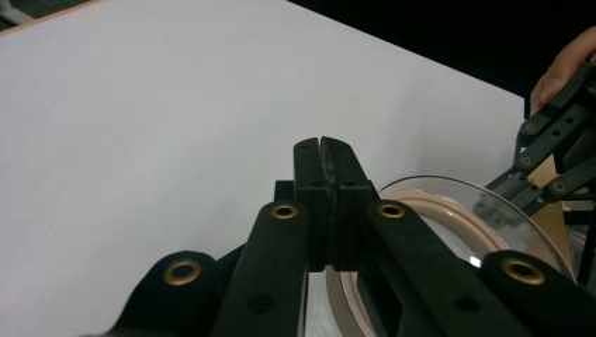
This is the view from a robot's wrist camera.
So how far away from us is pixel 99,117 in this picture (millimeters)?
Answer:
244 mm
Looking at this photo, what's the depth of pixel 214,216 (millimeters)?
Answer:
211 mm
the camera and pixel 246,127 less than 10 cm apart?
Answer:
Nope
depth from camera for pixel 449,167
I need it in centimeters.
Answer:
29.3 cm
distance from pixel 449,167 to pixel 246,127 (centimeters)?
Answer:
19.6 cm
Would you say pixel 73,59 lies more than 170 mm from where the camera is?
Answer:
Yep
